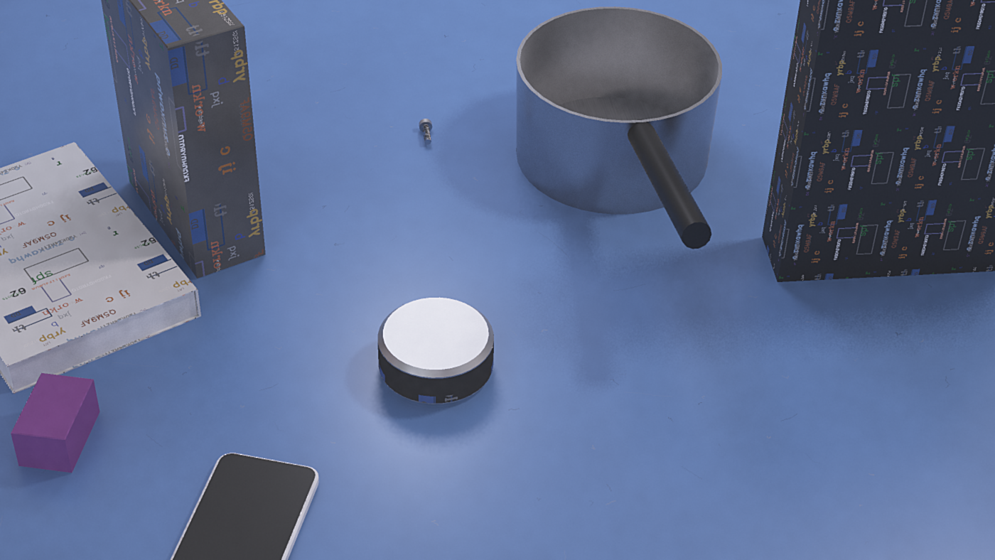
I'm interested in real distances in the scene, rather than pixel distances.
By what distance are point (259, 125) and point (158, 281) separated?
0.806 ft

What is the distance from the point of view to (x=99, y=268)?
1287 millimetres

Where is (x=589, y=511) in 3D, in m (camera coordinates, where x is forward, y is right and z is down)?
(1.151, 0.063, 0.158)

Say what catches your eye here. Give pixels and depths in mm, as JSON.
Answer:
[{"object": "book", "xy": [77, 270], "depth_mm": 1285}, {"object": "pot", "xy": [623, 86], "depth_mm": 1504}]

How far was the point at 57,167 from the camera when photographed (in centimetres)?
138.0

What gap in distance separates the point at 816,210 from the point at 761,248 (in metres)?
0.088

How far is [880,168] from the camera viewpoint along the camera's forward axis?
1266 mm

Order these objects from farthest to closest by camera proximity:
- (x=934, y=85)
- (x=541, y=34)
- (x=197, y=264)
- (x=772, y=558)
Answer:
(x=541, y=34)
(x=197, y=264)
(x=934, y=85)
(x=772, y=558)

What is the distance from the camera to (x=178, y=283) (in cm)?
127.6

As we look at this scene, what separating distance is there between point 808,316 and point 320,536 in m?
0.424

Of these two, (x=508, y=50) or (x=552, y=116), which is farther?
(x=508, y=50)

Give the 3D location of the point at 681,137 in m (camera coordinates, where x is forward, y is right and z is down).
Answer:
(1.358, 0.148, -0.115)

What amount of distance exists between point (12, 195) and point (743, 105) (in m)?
0.636

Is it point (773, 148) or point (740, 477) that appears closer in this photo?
point (740, 477)

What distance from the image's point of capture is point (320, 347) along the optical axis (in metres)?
1.268

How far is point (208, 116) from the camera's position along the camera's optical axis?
1234mm

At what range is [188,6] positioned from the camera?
1221 mm

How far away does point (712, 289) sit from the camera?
1.326 m
